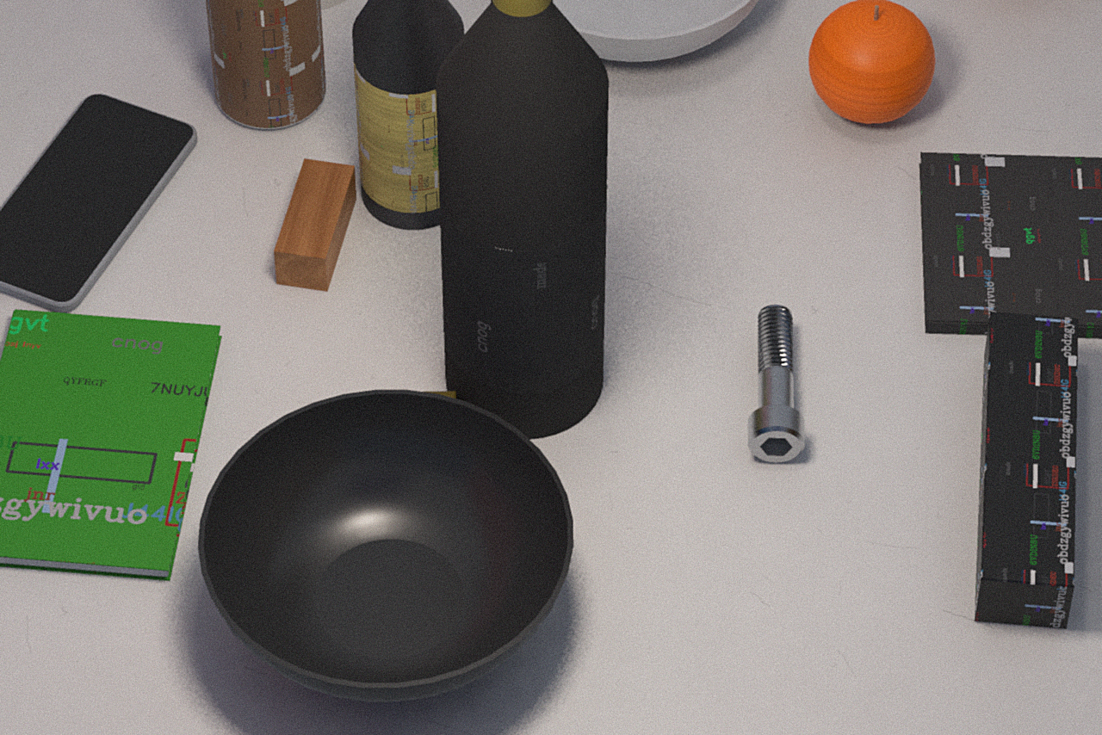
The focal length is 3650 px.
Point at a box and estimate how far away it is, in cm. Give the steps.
Location: (1027, 472)
Opposite edges: (979, 468), (1075, 472)
Size in pixels = sqrt((1075 - 979)**2 + (472 - 468)**2) = 96 px
Real size ~ 5.1 cm
Distance from the camera = focal length * real size / size in pixels = 3650 * 5.1 / 96 = 193.9 cm
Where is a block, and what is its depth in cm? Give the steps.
Location: (315, 225)
Opposite edges: (295, 287), (334, 163)
Size in pixels = sqrt((334 - 295)**2 + (287 - 163)**2) = 130 px
Real size ~ 7.8 cm
Distance from the camera = focal length * real size / size in pixels = 3650 * 7.8 / 130 = 219.0 cm
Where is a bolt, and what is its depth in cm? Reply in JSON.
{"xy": [776, 391], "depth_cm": 198.9}
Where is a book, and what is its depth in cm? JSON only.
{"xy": [100, 440], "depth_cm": 198.6}
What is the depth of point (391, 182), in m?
2.070
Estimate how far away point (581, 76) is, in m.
1.824
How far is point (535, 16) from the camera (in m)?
1.794
